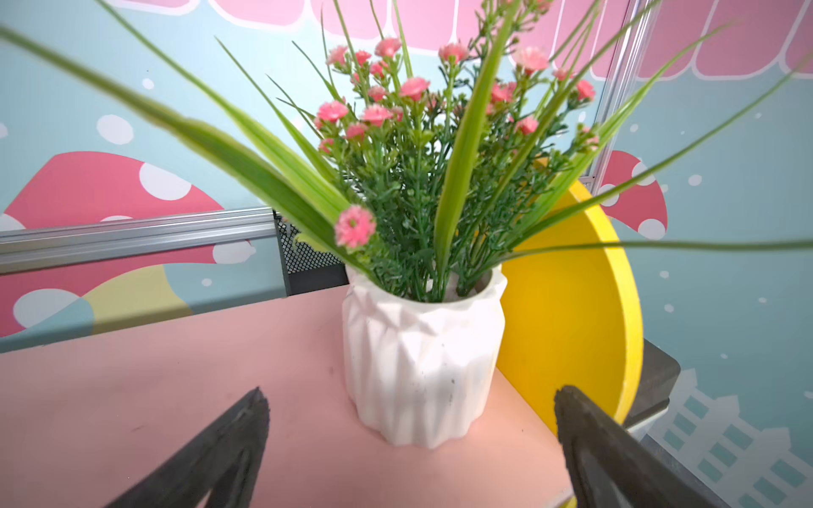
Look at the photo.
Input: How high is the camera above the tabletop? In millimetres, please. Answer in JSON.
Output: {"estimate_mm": 154}
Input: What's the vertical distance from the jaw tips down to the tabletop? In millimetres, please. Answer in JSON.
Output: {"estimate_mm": 68}
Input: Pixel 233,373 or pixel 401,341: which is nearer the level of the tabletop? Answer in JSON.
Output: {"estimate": "pixel 233,373"}
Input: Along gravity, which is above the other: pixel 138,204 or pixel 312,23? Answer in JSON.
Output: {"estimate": "pixel 312,23"}
